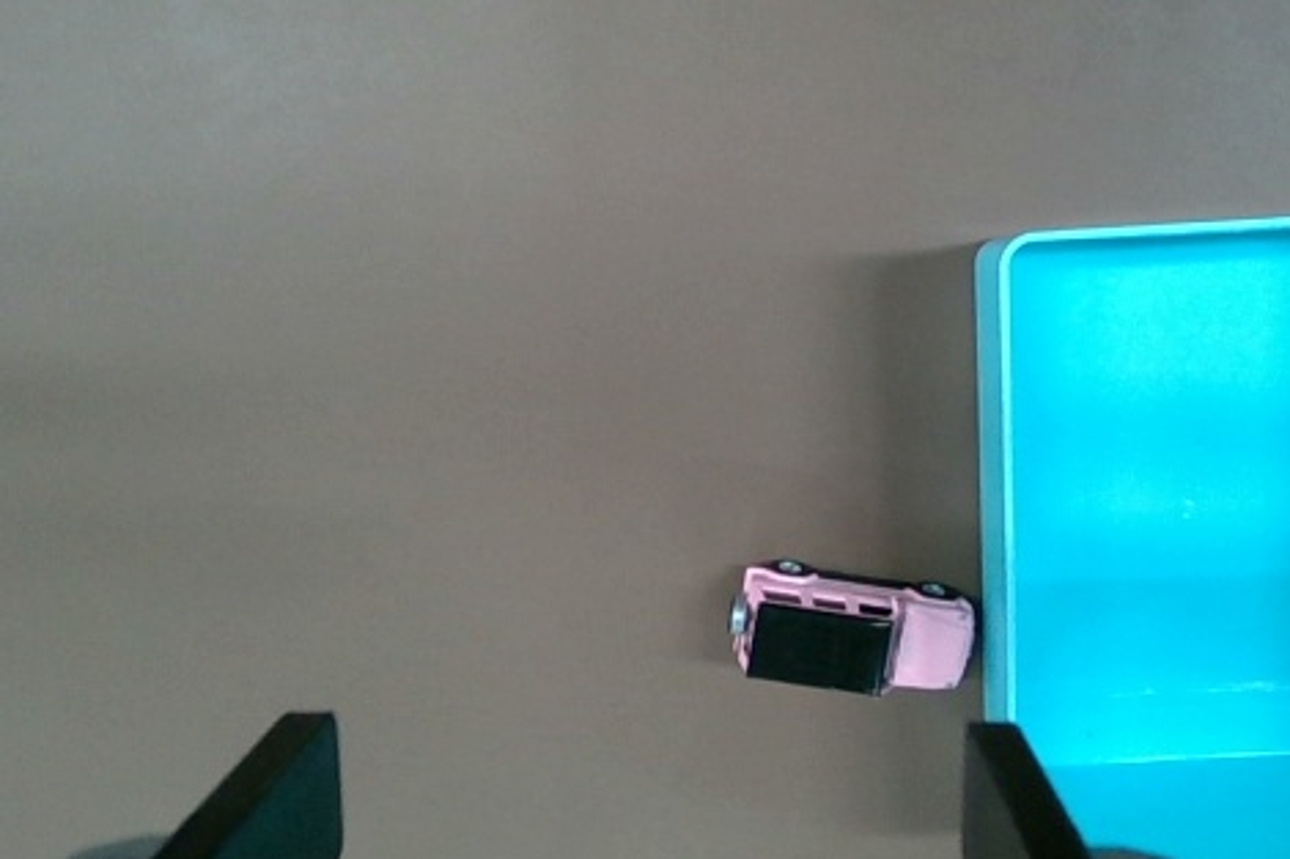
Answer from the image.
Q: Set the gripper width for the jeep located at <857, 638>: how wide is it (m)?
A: 0.060 m
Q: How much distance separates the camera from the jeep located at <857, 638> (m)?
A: 0.544 m
